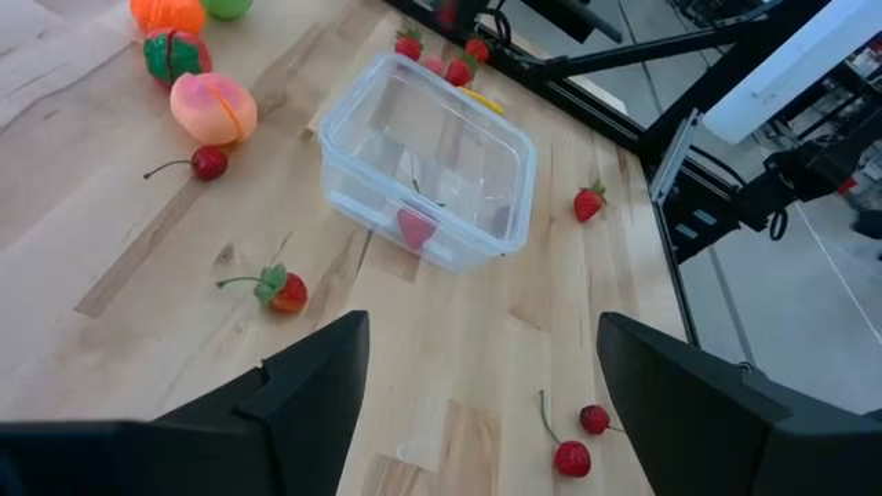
If a torch held at the camera lights two identical objects, which ends up lit more weakly, the red strawberry at pixel (589, 200) or the red berry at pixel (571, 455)?
Options: the red berry | the red strawberry
Answer: the red strawberry
Sliding a ruler held flat across the picture from its bottom edge upward, which of the red berry or the red strawberry at pixel (589, 200) does the ruler reach first?
Options: the red berry | the red strawberry
Answer: the red berry
In a camera frame with z pointing forward, is the z-offset from the red strawberry at pixel (589, 200) to the red berry negative or positive?
Options: negative | positive
Answer: negative
